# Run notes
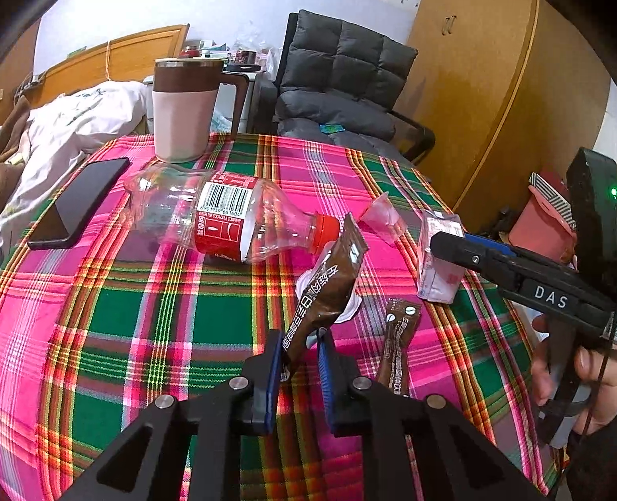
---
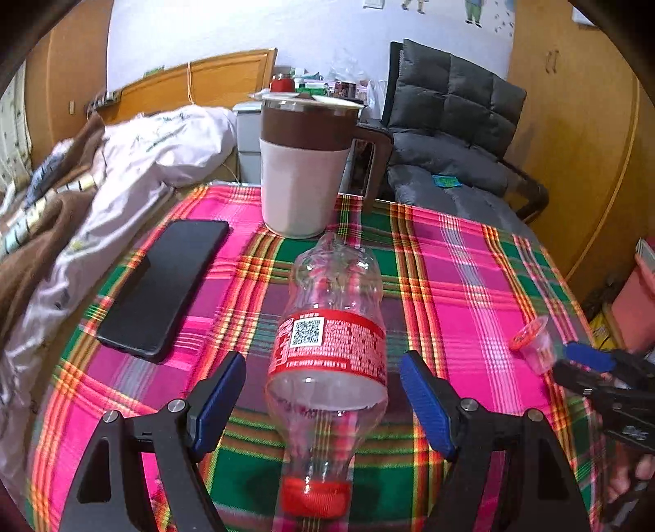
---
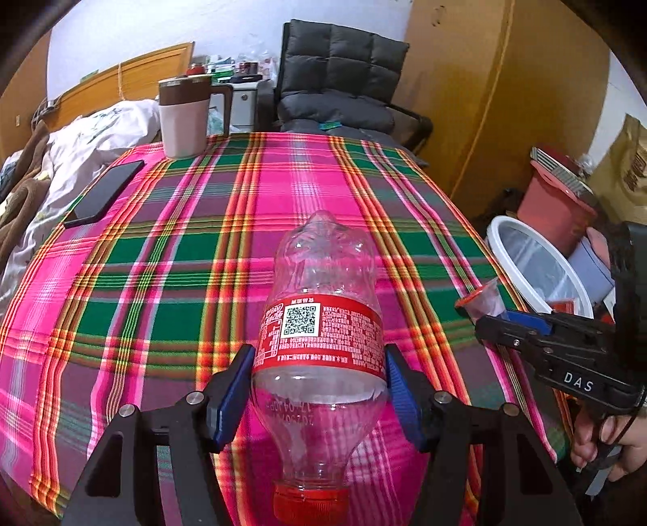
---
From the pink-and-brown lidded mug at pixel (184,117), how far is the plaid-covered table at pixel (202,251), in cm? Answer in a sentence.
I'd say 24 cm.
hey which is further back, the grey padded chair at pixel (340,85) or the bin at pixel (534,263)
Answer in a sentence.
The grey padded chair is more distant.
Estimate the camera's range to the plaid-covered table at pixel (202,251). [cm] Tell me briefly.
About 19 cm from the camera.
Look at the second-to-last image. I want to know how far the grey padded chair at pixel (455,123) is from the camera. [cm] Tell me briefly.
About 54 cm.
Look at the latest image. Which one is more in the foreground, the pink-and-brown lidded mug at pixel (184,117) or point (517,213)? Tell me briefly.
the pink-and-brown lidded mug at pixel (184,117)
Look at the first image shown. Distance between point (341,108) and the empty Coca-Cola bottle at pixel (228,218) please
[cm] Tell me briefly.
Best guess: 73 cm.
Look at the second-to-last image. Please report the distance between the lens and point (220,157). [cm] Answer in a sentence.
It's roughly 66 cm from the lens.
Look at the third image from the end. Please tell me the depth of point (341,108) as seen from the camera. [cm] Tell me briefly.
70 cm.
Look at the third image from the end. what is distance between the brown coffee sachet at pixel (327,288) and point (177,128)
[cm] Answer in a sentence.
That's roughly 26 cm.
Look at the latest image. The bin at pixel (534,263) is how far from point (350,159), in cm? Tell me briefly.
Around 40 cm.
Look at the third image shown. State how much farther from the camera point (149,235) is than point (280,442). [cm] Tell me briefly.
Something like 11 cm.
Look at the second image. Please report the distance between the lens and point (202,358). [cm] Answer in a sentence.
The camera is 15 cm from point (202,358).
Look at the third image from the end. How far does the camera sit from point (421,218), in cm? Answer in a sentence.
The camera is 30 cm from point (421,218).
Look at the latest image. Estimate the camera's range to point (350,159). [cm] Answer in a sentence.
The camera is 37 cm from point (350,159).
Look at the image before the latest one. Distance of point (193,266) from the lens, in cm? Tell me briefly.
20 cm or so.
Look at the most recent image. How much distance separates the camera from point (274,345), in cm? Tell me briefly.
Roughly 9 cm.
